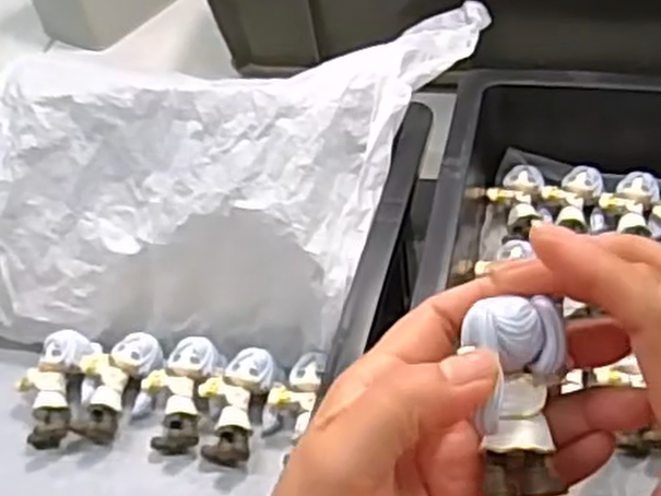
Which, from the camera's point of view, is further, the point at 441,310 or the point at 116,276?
the point at 116,276

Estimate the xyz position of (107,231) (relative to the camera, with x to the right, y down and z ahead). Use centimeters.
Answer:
(-12.2, -1.1, 49.7)

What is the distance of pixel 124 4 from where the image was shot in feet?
2.408

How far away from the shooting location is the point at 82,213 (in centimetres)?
50.2

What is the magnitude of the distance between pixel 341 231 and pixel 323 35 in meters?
0.256

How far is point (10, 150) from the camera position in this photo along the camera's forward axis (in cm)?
50.9

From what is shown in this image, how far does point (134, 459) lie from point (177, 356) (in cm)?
5.6

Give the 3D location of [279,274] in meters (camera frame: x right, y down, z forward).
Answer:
(-0.026, 0.014, 0.466)

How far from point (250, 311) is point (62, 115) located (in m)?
0.154

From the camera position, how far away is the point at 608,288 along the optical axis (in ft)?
0.779

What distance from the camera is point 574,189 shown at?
524 mm

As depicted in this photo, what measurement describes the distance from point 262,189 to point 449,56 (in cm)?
15.3

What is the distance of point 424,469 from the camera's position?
0.885 ft

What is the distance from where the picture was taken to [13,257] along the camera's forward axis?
50.7 cm

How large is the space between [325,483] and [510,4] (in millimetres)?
491

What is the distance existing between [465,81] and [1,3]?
1.580ft

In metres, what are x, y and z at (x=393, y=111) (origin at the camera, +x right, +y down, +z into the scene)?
(0.035, -0.075, 0.464)

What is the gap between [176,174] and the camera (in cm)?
47.7

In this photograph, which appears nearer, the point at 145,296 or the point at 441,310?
the point at 441,310

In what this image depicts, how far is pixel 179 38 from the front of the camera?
0.733m
